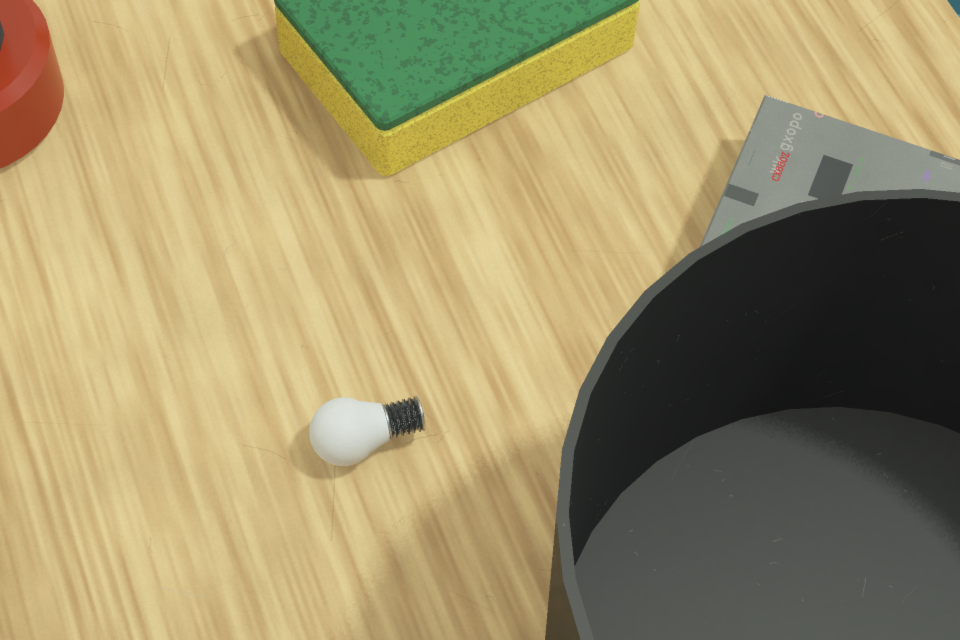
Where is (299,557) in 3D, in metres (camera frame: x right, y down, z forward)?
(-0.056, 0.073, 0.517)

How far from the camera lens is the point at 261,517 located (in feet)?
1.719

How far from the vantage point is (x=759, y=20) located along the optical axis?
2.098ft

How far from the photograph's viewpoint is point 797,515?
52.5cm

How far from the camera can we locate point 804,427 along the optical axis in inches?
21.31

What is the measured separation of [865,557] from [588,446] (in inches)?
4.75

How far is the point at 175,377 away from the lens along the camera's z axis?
0.550 meters

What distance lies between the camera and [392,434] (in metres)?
0.532

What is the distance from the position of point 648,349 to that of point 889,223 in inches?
2.98

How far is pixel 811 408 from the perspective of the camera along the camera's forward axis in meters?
0.545

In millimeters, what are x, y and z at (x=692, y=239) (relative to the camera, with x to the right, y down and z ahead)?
(74, -28, 584)

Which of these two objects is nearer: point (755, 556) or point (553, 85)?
point (755, 556)

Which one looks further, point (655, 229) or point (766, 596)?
point (655, 229)

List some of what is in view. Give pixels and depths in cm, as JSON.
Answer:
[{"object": "bulb", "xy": [361, 427], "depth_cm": 52.0}]

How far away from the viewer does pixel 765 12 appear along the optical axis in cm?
64.2

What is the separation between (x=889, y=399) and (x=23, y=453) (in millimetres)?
278

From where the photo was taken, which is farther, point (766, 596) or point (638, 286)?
point (638, 286)

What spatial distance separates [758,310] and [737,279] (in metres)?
0.024
